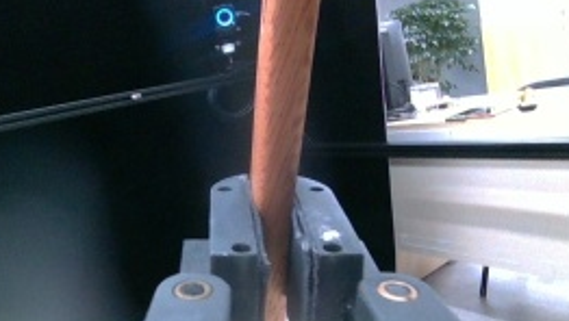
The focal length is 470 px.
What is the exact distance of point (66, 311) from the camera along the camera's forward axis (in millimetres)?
1266

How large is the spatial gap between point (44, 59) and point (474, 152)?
1.13 metres

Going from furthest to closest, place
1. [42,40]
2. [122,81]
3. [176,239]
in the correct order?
[176,239] > [122,81] > [42,40]

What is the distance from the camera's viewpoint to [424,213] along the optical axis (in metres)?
1.76

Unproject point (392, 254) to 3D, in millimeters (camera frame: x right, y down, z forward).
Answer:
(315, 283, 1441)

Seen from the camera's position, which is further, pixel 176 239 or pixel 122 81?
pixel 176 239

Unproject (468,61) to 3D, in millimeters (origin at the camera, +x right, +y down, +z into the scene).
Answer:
(1651, -893, 4595)

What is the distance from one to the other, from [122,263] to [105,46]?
65.3cm

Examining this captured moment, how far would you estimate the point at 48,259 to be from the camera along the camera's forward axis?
123.7 cm

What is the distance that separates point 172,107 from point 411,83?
116.8 centimetres

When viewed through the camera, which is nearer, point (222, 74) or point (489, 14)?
point (222, 74)

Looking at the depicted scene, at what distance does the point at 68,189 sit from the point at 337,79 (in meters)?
0.86

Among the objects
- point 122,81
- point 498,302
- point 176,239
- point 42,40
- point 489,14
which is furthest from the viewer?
point 489,14

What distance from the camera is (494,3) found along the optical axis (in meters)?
4.26

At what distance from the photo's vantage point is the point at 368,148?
141.1 cm

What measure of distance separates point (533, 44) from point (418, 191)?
9.595 ft

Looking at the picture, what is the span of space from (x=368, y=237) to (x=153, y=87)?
0.81 metres

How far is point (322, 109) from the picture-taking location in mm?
1533

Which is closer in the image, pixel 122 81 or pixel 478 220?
pixel 122 81

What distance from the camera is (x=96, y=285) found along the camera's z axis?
4.355 ft

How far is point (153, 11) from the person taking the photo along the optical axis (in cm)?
145.2

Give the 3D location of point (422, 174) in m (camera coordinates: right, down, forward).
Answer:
(0.477, 0.053, 1.728)

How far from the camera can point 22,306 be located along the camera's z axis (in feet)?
3.91
